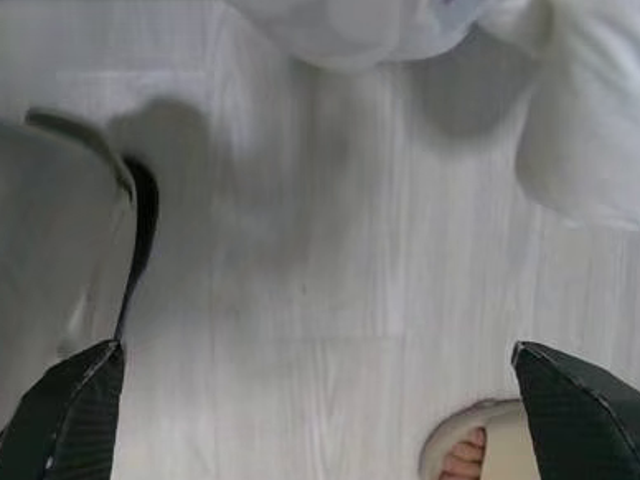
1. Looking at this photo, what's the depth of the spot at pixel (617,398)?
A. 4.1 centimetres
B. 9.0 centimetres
B
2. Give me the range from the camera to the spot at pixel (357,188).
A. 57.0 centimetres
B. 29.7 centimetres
A
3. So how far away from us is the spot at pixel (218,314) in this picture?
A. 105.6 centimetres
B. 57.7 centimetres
B
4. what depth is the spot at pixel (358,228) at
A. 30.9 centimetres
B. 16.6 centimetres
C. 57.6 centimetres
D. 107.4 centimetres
C
